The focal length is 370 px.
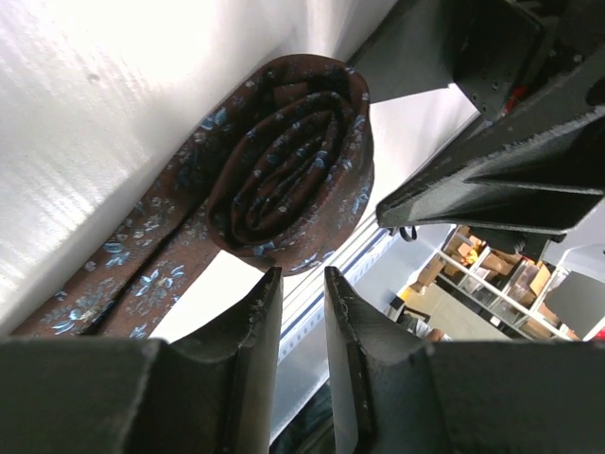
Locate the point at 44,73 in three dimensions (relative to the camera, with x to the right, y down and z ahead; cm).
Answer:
(-6.7, -4.1, 9.3)

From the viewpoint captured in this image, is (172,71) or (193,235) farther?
(193,235)

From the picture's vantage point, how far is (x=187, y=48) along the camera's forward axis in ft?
0.39

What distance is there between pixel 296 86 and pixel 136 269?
0.10 metres

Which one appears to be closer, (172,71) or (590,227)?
(172,71)

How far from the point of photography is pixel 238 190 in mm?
142

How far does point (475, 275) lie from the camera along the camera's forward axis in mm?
3986

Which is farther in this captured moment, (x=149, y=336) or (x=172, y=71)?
(x=149, y=336)

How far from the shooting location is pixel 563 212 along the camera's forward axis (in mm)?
146

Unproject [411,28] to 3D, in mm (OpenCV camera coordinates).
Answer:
(50, -93, 165)

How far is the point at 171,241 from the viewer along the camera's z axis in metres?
0.16

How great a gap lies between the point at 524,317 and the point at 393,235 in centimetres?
416.5

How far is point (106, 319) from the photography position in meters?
0.16

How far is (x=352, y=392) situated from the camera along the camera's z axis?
0.220 feet

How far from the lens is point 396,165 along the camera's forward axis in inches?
13.26

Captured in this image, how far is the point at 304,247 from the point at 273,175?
0.095ft

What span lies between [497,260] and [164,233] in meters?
4.44
